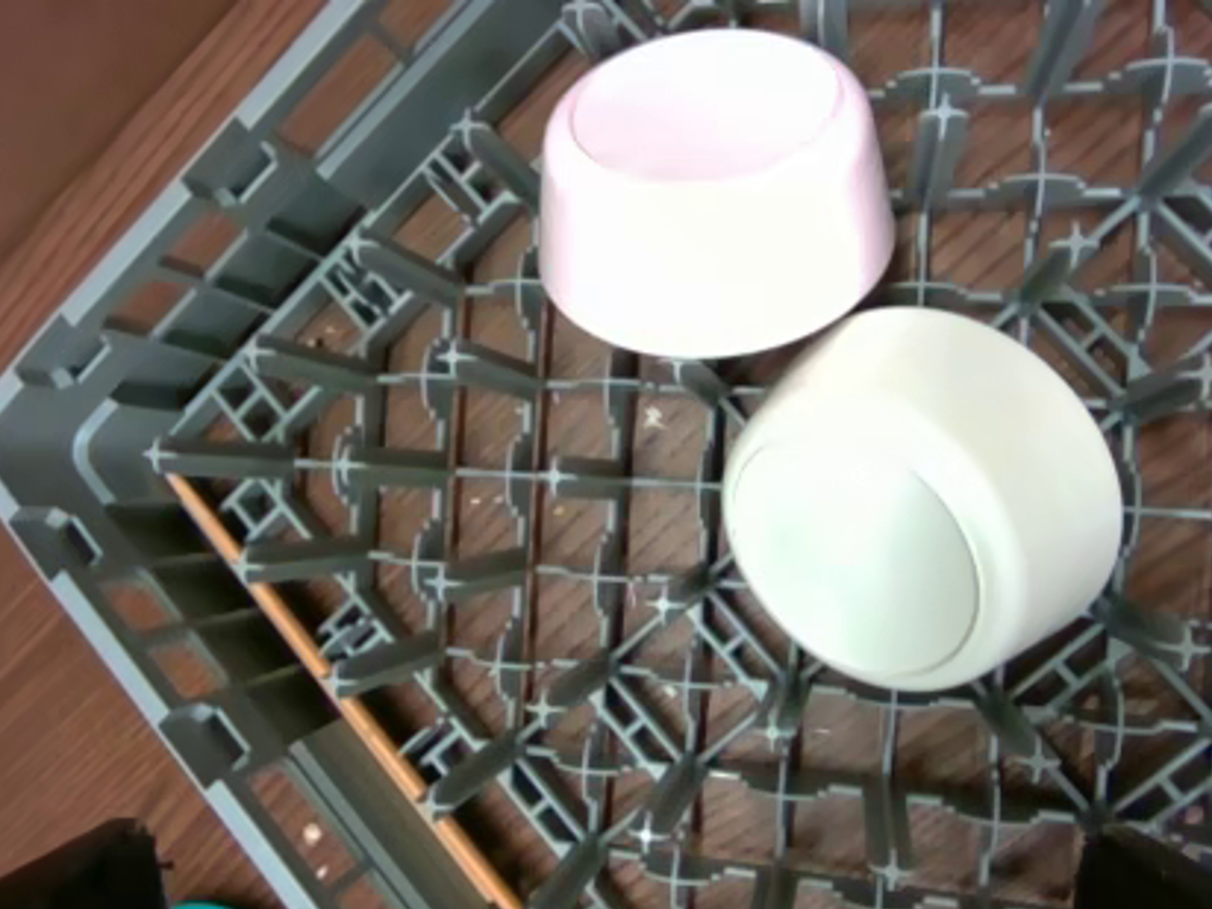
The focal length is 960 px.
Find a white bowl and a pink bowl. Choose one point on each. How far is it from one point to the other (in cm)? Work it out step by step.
White bowl: pixel (922, 483), depth ≈ 24.8 cm
Pink bowl: pixel (719, 204), depth ≈ 26.4 cm
Gap across the image ≈ 9.3 cm
Depth gap = 26.4 − 24.8 = 1.6 cm
Distance = √(gap across the image² + depth gap²) = √(9.3² + 1.6²) = 9.4 cm
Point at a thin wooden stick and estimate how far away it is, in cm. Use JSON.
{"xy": [463, 851], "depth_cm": 38.5}
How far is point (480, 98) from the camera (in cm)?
38.7
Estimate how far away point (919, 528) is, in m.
0.253
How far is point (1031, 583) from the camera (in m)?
0.250
